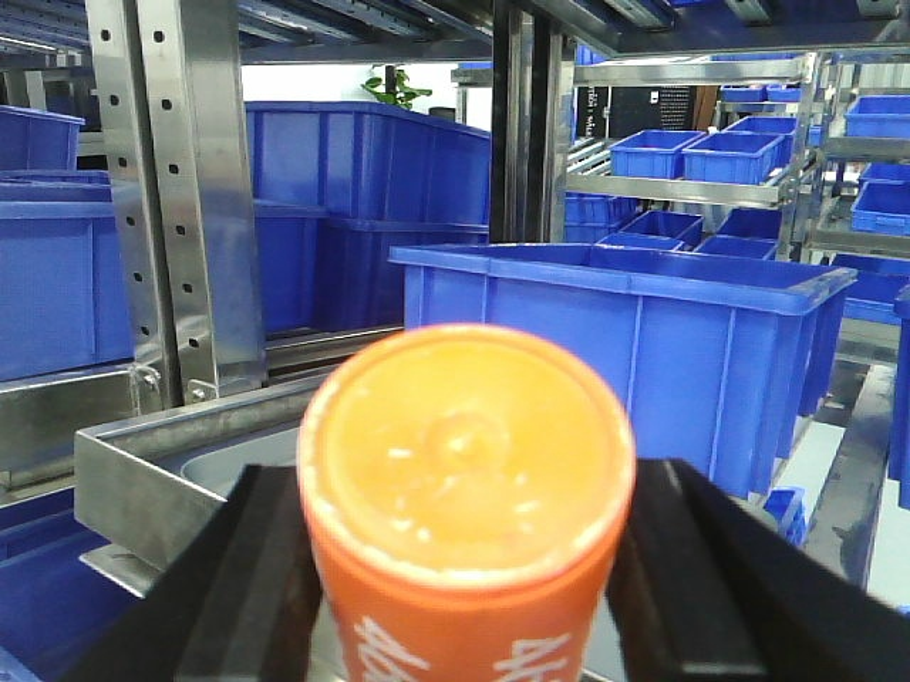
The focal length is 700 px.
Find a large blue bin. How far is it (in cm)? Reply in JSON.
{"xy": [626, 334], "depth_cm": 54.8}
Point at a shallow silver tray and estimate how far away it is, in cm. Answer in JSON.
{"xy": [135, 490], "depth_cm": 49.9}
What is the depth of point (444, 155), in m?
1.083
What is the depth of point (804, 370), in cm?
54.4
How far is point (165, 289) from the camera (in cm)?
62.9
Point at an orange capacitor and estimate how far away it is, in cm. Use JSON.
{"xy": [468, 442], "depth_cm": 9.4}
